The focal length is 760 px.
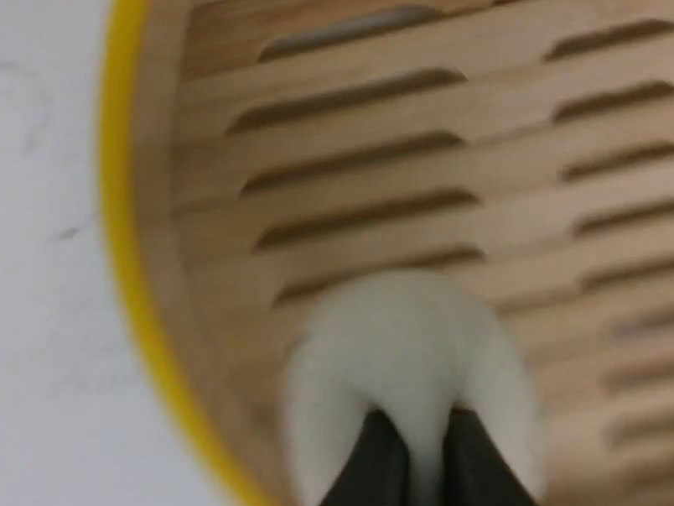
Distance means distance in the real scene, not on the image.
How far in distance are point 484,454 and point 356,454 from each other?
0.017 m

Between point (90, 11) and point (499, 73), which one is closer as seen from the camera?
point (499, 73)

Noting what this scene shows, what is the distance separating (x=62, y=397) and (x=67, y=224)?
0.161 feet

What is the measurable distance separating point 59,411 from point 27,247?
4.7 centimetres

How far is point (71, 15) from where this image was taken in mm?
202

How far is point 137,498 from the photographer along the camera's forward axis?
223 mm

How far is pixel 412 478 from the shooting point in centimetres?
10.2

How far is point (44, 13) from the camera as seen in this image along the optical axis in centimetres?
20.2

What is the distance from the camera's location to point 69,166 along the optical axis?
20.8 cm

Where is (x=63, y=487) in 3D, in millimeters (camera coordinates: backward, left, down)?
(-223, 79, 68)

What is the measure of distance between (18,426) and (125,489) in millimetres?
35

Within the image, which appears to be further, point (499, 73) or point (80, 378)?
point (80, 378)

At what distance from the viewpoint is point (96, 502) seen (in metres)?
0.224

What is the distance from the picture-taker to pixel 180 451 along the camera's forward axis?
0.220 meters

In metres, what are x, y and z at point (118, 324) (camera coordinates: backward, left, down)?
(-0.215, 0.061, 0.020)

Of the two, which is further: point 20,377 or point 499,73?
point 20,377

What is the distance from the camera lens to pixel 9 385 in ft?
0.717
